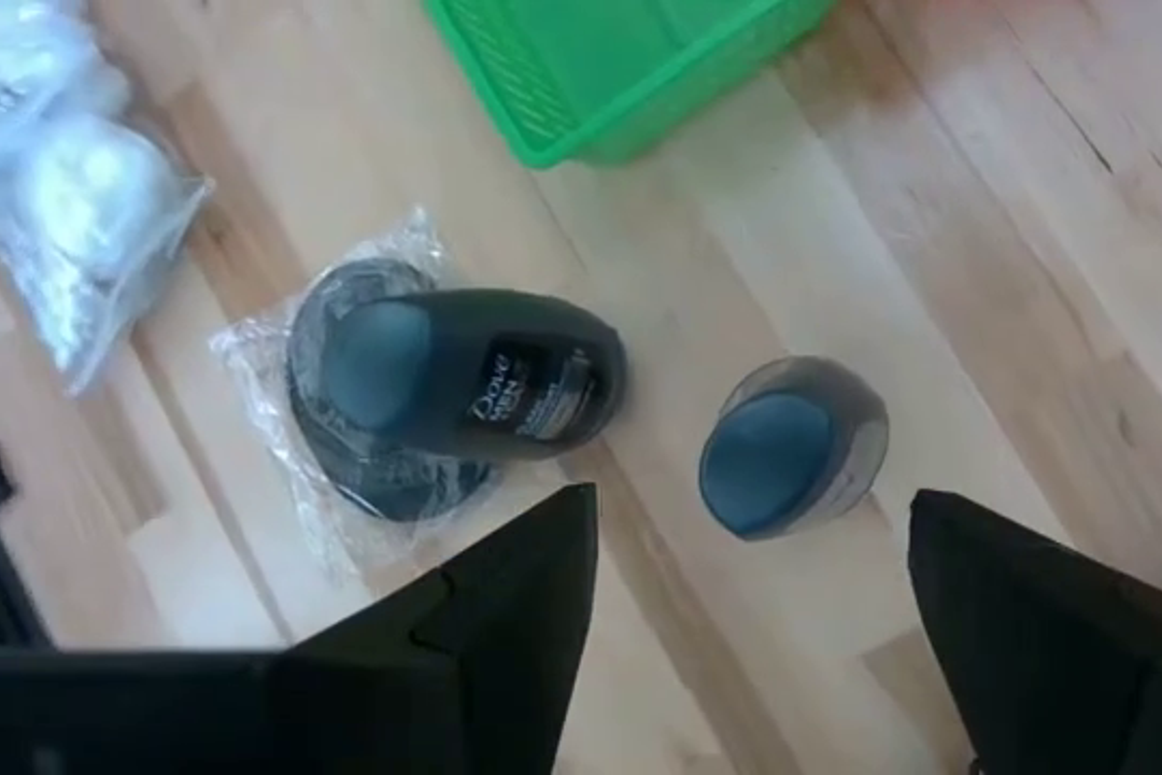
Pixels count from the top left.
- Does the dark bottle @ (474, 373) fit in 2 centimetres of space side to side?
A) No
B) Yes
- A
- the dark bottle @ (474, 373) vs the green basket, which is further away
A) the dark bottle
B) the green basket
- B
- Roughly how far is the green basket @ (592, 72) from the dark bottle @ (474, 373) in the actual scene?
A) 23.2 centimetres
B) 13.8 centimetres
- B
